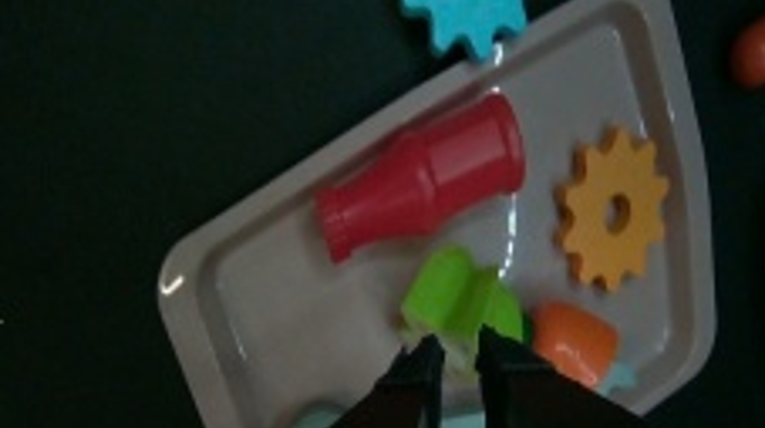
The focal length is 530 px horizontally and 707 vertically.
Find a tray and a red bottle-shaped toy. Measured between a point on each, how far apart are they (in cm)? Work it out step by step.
Tray: pixel (261, 328), depth ~ 21.2 cm
Red bottle-shaped toy: pixel (436, 173), depth ~ 19.0 cm
Gap across the image ~ 8.2 cm
Depth gap = 21.2 - 19.0 = 2.2 cm
Distance = sqrt(gap across the image**2 + depth gap**2) = sqrt(8.2**2 + 2.2**2) = 8.5 cm
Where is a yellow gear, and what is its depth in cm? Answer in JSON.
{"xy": [611, 207], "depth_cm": 23.8}
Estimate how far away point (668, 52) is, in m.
0.221
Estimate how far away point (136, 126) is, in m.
0.187
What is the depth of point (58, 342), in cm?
19.2
